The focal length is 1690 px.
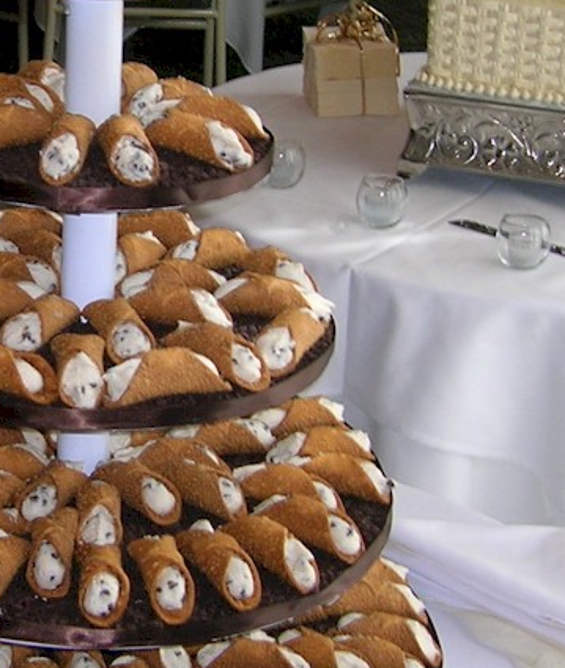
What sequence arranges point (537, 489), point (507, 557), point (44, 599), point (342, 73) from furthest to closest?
point (342, 73) > point (537, 489) > point (507, 557) > point (44, 599)

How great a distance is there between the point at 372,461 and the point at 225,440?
0.43ft

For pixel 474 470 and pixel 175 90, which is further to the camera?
pixel 474 470

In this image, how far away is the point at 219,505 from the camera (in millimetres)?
1375

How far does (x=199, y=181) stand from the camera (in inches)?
51.3

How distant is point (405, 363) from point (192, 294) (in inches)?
36.2

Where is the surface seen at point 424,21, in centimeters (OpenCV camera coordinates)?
(55, -122, 658)

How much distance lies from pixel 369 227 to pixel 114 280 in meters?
1.03

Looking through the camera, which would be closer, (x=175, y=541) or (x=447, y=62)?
(x=175, y=541)

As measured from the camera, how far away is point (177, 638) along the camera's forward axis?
48.9 inches

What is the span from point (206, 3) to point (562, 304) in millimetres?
3185

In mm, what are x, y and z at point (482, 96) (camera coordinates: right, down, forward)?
(297, -354, 2515)

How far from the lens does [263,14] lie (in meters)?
5.39

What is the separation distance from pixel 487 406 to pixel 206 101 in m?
0.94

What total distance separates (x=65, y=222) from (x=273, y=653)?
40 cm

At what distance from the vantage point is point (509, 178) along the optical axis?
256 centimetres

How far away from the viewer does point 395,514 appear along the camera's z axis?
5.68 feet

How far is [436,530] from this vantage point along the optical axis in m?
1.63

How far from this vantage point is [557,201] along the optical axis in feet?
8.44

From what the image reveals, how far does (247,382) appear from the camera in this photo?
1308mm

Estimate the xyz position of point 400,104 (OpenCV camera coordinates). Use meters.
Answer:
(0.21, -0.40, 2.96)

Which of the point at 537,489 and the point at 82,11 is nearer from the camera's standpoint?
the point at 82,11

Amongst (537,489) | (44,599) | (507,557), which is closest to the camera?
(44,599)
